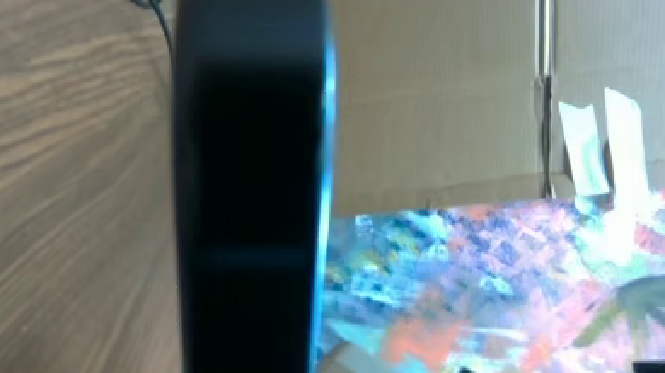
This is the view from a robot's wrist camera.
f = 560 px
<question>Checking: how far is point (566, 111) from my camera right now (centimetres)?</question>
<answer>Approx. 98.9 cm</answer>
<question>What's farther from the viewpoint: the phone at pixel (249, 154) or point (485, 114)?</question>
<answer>Point (485, 114)</answer>
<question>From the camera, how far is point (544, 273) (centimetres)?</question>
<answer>Approx. 112.6 cm</answer>
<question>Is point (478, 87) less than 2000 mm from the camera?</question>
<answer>Yes</answer>
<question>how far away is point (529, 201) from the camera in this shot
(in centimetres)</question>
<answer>Approx. 105.0 cm</answer>
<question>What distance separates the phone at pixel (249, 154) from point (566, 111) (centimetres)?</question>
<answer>Approx. 102.6 cm</answer>
